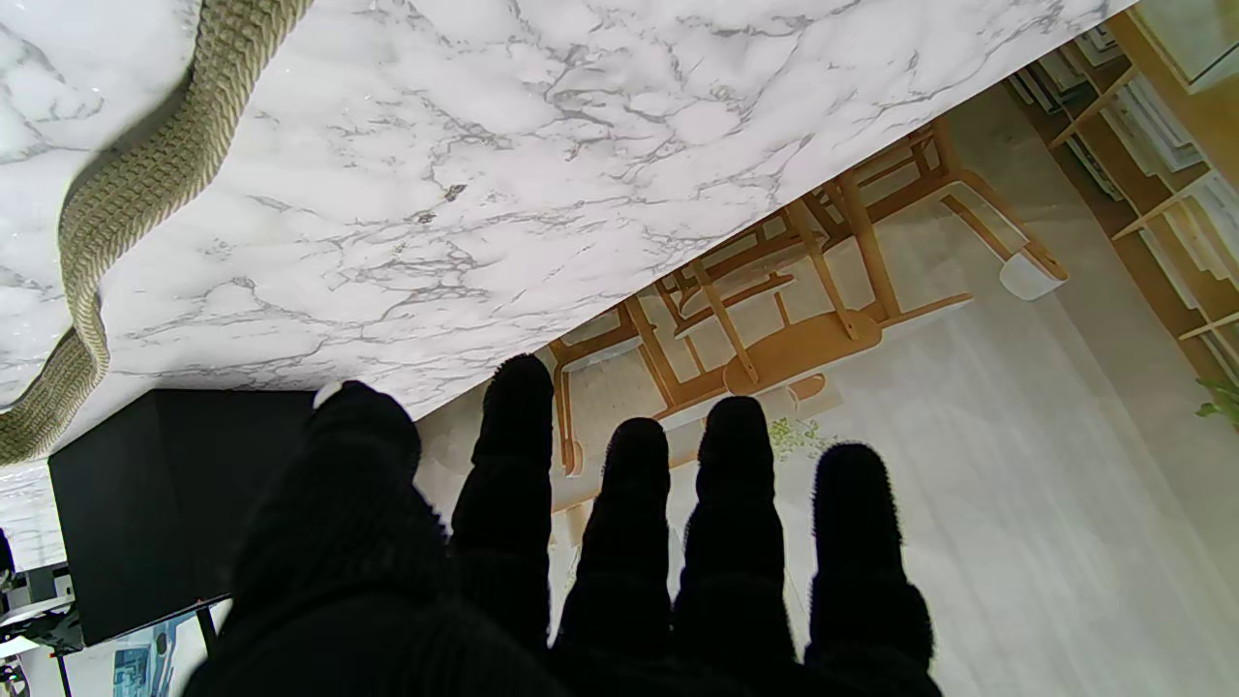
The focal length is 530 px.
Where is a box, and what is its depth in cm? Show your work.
Pixel: (166, 494)
Edges: (172, 390), (214, 602)
Span in the image = √((214 − 172)² + (602 − 390)²) = 216 px
Actual span ≈ 14.8 cm
Depth = focal length × actual span ÷ span in the image = 530 × 14.8 ÷ 216 = 36.3 cm
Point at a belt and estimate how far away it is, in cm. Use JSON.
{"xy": [127, 195], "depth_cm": 19.1}
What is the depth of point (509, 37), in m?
0.19
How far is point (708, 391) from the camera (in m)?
0.65
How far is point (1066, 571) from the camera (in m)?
0.49
